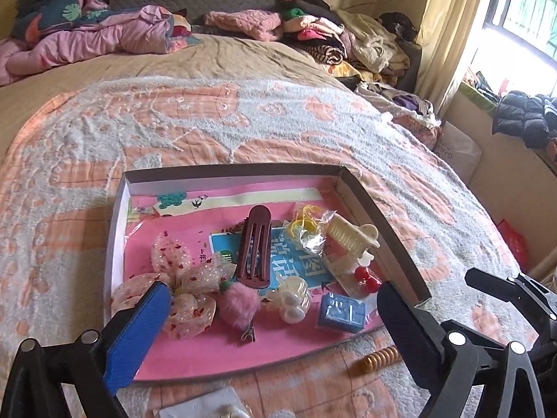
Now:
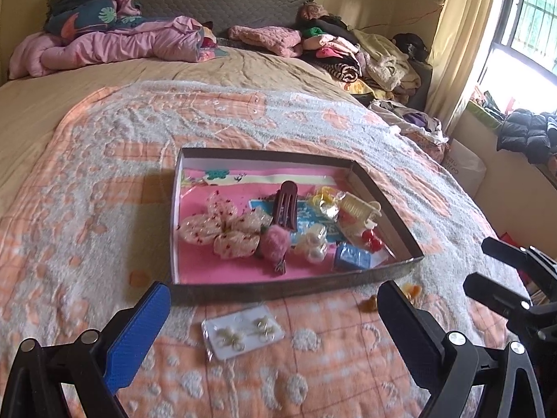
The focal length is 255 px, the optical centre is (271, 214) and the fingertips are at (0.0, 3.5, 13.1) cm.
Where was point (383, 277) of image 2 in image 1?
[381, 327]
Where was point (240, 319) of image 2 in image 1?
[200, 407]
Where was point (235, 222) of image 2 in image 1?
[186, 279]
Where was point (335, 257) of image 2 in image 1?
[320, 315]
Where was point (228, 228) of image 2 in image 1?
[178, 286]
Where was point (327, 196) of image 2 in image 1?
[310, 221]
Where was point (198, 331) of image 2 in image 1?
out of view
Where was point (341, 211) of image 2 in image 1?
[328, 238]
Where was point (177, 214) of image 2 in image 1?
[118, 268]
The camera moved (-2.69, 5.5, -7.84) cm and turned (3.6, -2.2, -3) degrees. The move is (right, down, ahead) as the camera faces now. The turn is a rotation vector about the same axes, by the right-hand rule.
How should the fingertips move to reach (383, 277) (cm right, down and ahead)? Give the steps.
Same point in image 1: (381, 327)
Lens distortion: too large to triangulate
Depth by eye ≈ 28.4 cm
Right of the camera ≈ 13.7 cm
Down from the camera ≈ 7.7 cm
Offset = (right, down, depth) - fingertips = (13.7, 7.7, 28.4) - (0.0, 3.5, 13.1) = (13.7, 4.2, 15.3) cm
Between the fingers? no
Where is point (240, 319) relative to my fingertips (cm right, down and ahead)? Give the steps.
Same point in image 1: (200, 407)
Lens distortion: too large to triangulate
Depth by eye ≈ 21.5 cm
Right of the camera ≈ -2.8 cm
Down from the camera ≈ 9.5 cm
Offset = (right, down, depth) - fingertips = (-2.8, 9.5, 21.5) - (0.0, 3.5, 13.1) = (-2.8, 6.0, 8.4) cm
Between the fingers? no
